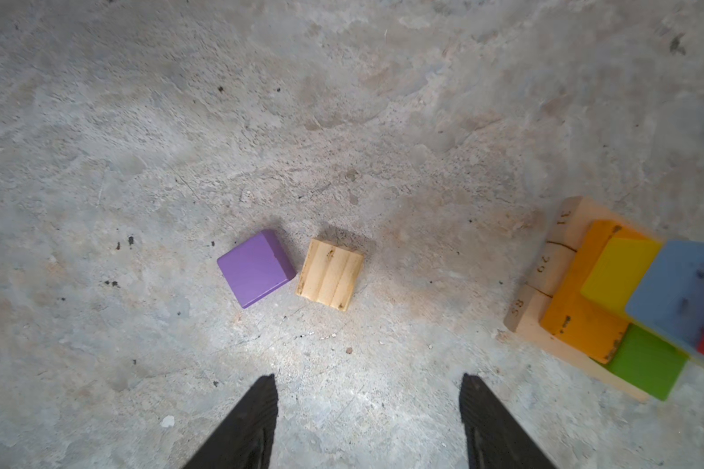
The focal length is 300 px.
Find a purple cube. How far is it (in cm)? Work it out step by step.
Location: (255, 265)
Opposite edges: (242, 243), (271, 292)
Size in the image = sqrt((271 - 242)^2 + (292 - 243)^2) = 57 px
Physical size ≈ 2.9 cm
Distance from the camera = focal length * physical size / size in the image = 300 * 2.9 / 57 = 15.3 cm
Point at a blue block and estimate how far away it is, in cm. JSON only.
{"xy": [674, 299], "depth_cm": 9.6}
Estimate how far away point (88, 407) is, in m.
0.183
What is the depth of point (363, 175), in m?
0.171
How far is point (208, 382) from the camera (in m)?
0.179
